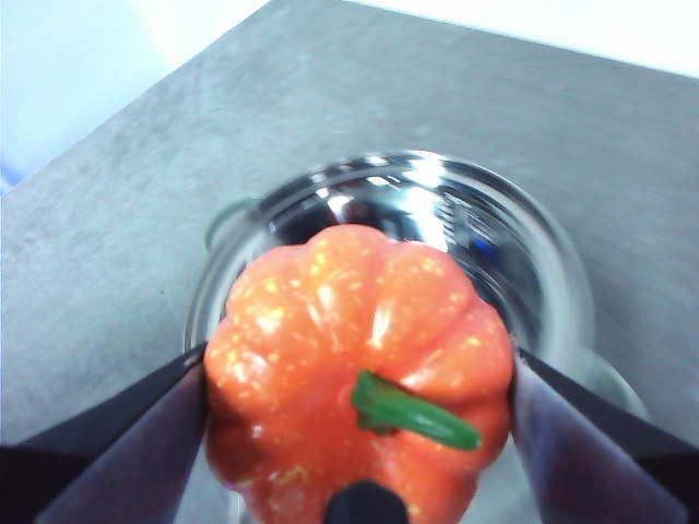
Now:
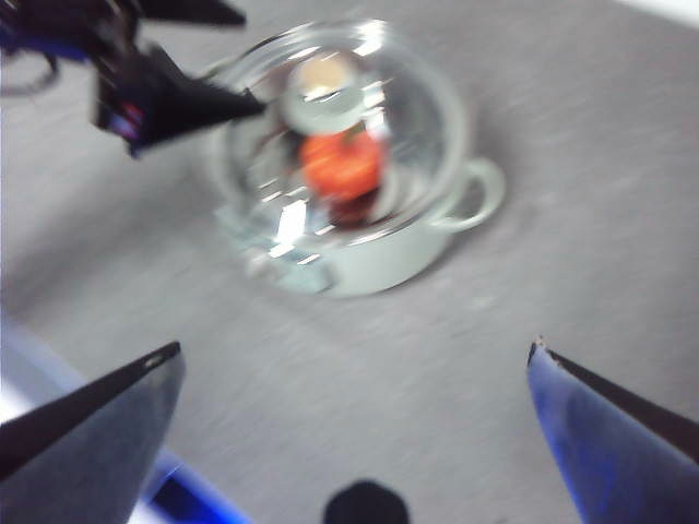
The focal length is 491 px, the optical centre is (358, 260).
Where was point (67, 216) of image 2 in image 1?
[60, 374]
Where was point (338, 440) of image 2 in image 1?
out of view
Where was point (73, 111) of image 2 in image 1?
[98, 245]
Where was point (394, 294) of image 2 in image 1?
out of view
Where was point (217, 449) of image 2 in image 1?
out of view
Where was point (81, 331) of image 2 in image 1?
out of view
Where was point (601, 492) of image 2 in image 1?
on the gripper
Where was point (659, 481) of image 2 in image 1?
on the gripper
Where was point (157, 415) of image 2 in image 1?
on the gripper
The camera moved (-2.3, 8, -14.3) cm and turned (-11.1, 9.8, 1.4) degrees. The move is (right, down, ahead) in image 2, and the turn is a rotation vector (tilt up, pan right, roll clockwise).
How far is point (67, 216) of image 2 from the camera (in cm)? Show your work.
Match in image 1: (60, 374)
Lens distortion: small
With the camera's turn undone = (60, 374) rotated by (11.1, -9.8, -1.4) degrees = (-56, 294)
Shift in x = -56 - 67 = -123 px
Pixels from centre = -56 - 358 = -414 px
Depth = (focal length * move right - pixels from centre * move ahead) / shift = (491 * (-2.3) - (-414) * (-14.3)) / (-123) = (-1129.3 - 5920.2) / (-123) = -7049.5 / (-123) = 57.3 cm
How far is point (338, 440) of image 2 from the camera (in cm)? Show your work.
Match in image 1: out of view, so can't triangulate
Depth ≈ 45.5 cm
